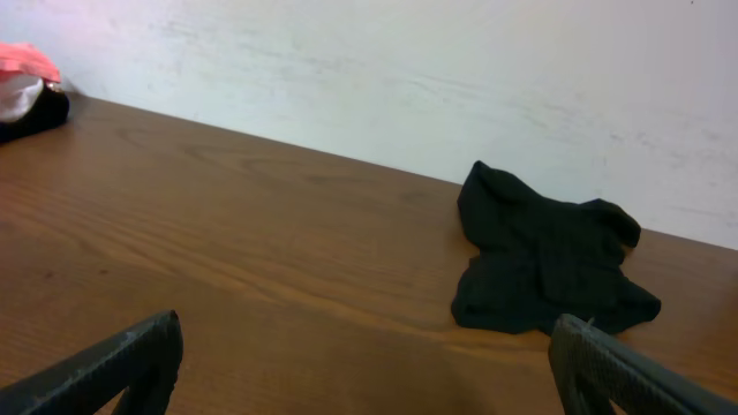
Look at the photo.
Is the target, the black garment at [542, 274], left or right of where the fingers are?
right
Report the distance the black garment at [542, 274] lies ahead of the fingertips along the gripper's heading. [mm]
249 mm
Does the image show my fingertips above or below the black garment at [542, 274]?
below
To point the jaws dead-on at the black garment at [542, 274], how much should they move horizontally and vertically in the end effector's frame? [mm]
right 180 mm, then down 153 mm
